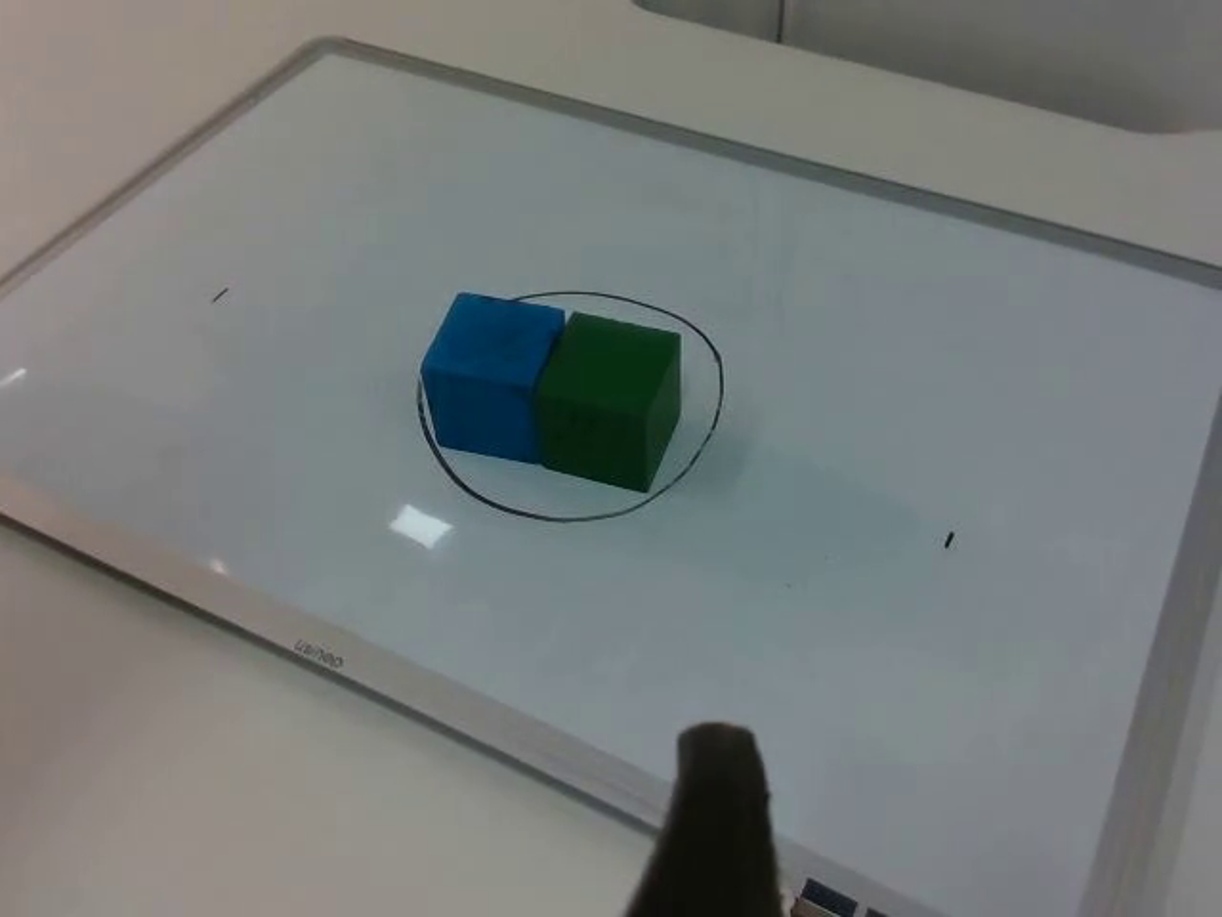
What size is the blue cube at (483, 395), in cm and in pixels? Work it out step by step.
Physical size ≈ 6.7 cm
Edge pixels: (473, 452), (501, 300)
Size in the image = sqrt((501 - 473)^2 + (452 - 300)^2) = 155 px
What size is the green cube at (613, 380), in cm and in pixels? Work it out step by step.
Physical size ≈ 6.8 cm
Edge pixels: (589, 479), (627, 323)
Size in the image = sqrt((627 - 589)^2 + (479 - 323)^2) = 161 px
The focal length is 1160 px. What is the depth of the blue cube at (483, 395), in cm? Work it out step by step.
Distance = focal length * physical size / size in the image = 1160 * 6.7 / 155 = 50.1 cm
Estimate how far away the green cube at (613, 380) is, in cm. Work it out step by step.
Distance = focal length * physical size / size in the image = 1160 * 6.8 / 161 = 49.0 cm
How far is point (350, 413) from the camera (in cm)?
53.9
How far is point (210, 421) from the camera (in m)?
0.540
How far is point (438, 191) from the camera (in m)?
0.651
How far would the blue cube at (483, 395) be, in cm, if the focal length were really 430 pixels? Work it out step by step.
Distance = focal length * physical size / size in the image = 430 * 6.7 / 155 = 18.6 cm
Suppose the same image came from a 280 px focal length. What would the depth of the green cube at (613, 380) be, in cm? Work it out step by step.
Distance = focal length * physical size / size in the image = 280 * 6.8 / 161 = 11.8 cm
